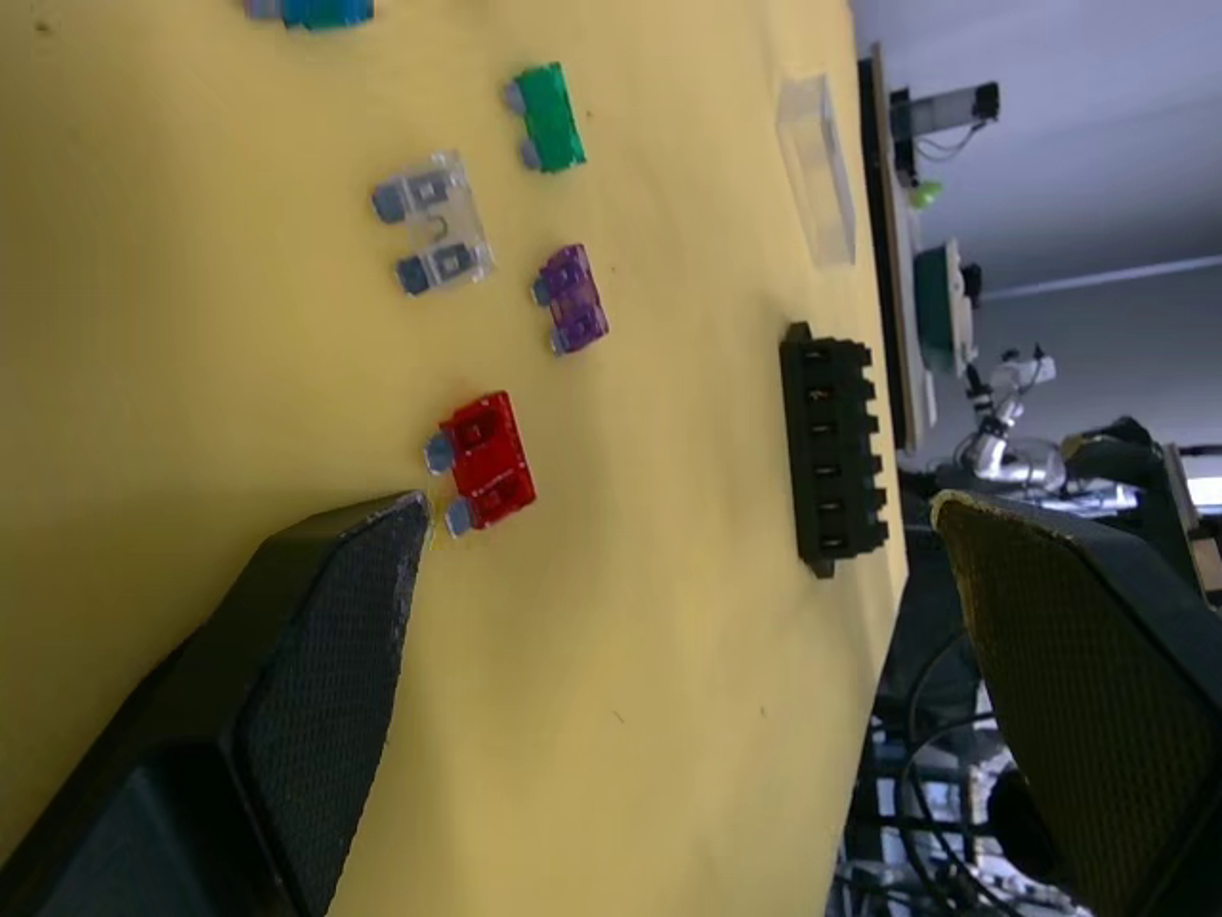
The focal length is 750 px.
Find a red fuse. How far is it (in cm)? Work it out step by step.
Location: (478, 444)
Opposite edges: (460, 410), (497, 520)
Span in pixels = √((497 − 460)² + (520 − 410)²) = 116 px
Physical span ≈ 1.7 cm
Distance from the camera = focal length × physical span ÷ span in pixels = 750 × 1.7 ÷ 116 = 11.0 cm
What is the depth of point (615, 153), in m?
0.17
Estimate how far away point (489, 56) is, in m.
0.13
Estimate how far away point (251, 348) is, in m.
0.08
